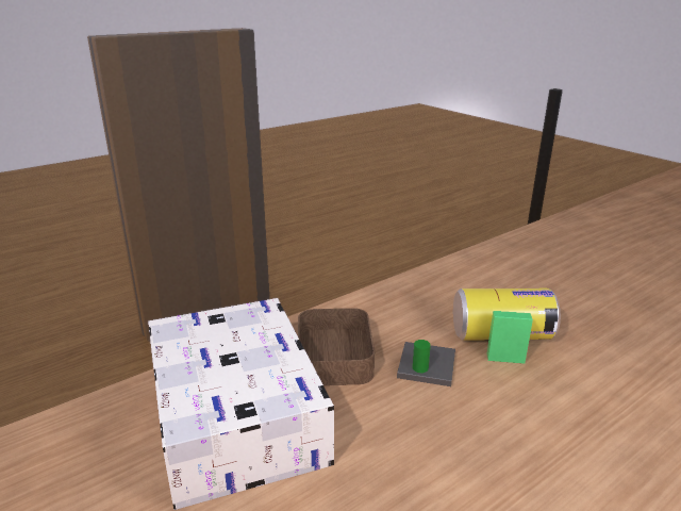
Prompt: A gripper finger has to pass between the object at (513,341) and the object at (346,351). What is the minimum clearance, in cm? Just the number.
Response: 14.3

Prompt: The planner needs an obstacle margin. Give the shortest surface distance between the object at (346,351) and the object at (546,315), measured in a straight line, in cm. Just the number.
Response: 11.5

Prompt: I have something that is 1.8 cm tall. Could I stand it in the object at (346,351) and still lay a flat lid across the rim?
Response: Yep.

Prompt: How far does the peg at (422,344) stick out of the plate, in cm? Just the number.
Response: 3.4

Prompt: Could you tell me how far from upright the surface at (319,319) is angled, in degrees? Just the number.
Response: 0

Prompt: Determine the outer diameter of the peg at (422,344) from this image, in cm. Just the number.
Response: 1.9

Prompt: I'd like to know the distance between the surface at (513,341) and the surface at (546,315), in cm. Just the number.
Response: 5.9

